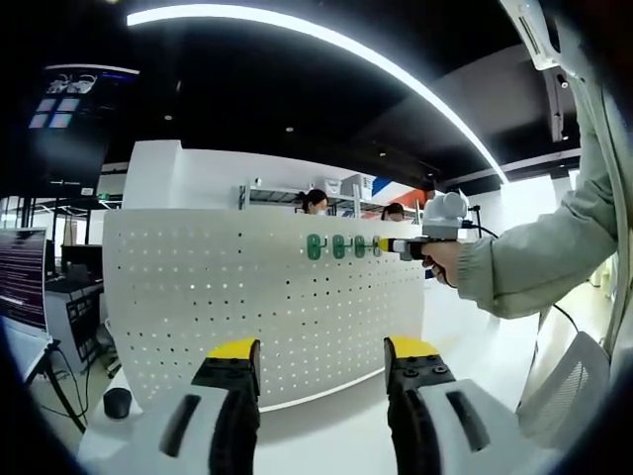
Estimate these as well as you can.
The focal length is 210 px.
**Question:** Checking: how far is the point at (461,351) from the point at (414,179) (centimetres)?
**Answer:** roughly 442.1 centimetres

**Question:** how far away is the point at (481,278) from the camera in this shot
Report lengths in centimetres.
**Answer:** Looks like 21.5 centimetres.

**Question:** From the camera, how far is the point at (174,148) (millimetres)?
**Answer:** 2029 millimetres.

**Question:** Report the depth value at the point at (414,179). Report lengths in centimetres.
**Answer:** Its depth is about 416.2 centimetres.

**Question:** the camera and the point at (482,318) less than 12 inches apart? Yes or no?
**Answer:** No.

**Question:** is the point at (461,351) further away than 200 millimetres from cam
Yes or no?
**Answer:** Yes.

